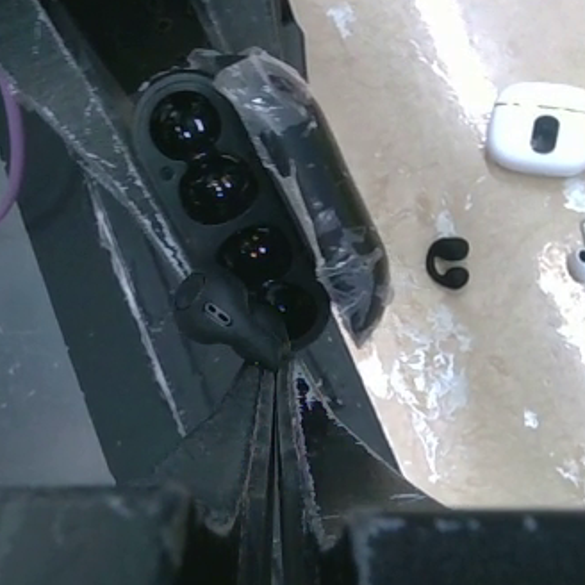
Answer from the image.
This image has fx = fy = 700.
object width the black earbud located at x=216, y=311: 1.1 cm
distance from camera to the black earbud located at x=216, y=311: 13.2 cm
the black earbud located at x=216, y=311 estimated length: 2.3 cm
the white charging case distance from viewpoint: 33.9 cm
